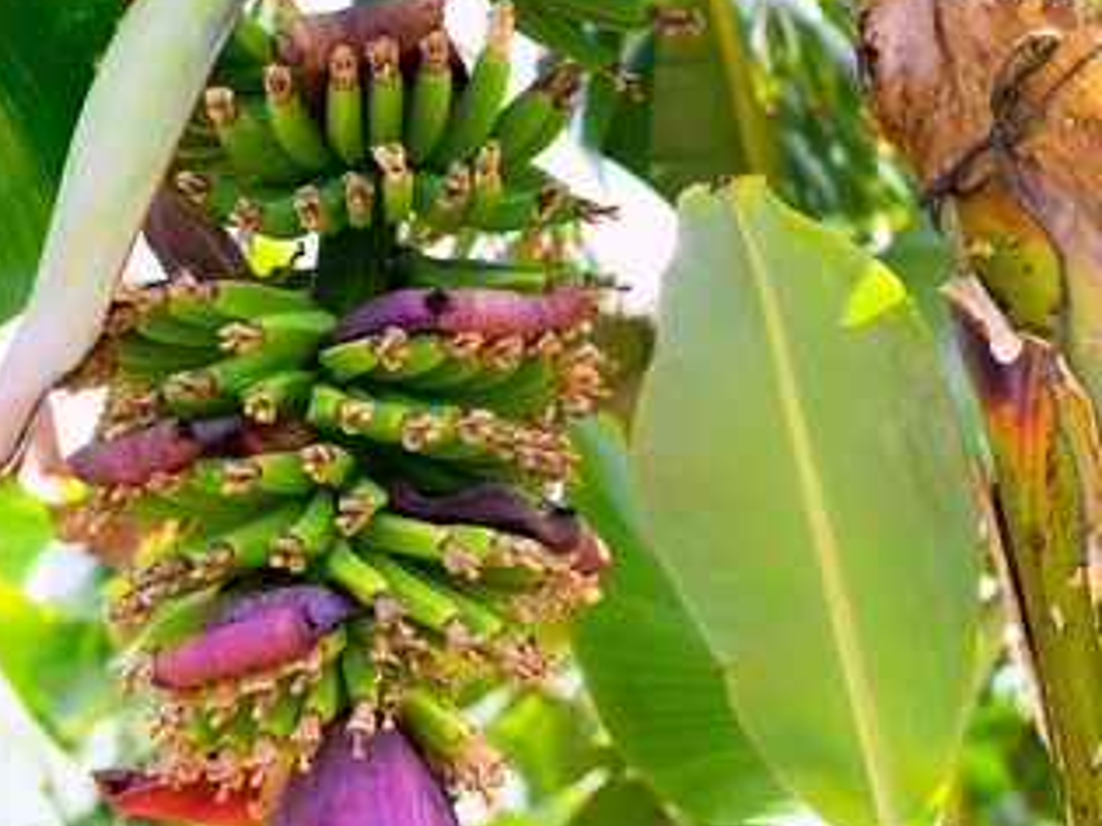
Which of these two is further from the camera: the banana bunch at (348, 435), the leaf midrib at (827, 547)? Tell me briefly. The leaf midrib, it's more distant.
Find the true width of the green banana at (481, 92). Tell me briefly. roughly 0.02 metres
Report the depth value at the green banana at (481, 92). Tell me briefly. About 1.82 metres from the camera.
